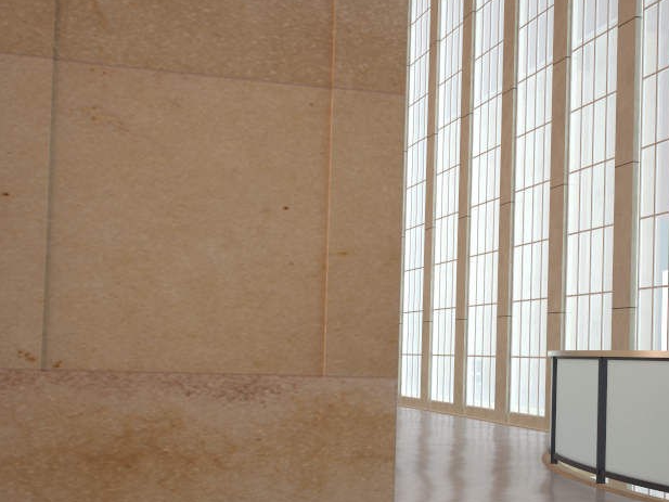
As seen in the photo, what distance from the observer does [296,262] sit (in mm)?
6810

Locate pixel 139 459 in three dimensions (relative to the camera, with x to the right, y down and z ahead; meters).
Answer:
(-1.31, 1.40, 6.35)

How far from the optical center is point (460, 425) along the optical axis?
74.7 feet

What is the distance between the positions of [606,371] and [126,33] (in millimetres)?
8310

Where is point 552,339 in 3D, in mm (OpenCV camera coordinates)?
(6017, 2459, 26415)

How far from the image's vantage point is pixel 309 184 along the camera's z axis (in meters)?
6.89

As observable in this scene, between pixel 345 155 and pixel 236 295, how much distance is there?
1277 mm

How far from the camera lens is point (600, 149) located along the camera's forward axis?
25046 mm

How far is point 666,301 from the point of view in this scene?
21.8 metres

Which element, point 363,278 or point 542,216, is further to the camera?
point 542,216

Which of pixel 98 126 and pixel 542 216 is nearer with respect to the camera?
pixel 98 126

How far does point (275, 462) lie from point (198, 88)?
104 inches

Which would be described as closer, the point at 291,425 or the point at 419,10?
the point at 291,425

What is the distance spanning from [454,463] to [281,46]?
361 inches

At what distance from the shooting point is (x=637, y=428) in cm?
1161

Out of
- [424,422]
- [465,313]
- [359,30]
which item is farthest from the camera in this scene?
[465,313]

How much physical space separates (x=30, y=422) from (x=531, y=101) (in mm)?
24752

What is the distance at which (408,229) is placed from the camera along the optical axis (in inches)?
1524

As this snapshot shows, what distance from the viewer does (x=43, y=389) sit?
6237 mm

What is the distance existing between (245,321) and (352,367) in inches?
32.9

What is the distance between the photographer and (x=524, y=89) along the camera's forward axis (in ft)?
96.9

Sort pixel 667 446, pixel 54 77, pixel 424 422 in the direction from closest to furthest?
pixel 54 77 < pixel 667 446 < pixel 424 422

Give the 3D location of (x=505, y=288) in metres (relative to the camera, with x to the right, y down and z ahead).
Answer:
(5.25, 1.17, 29.47)
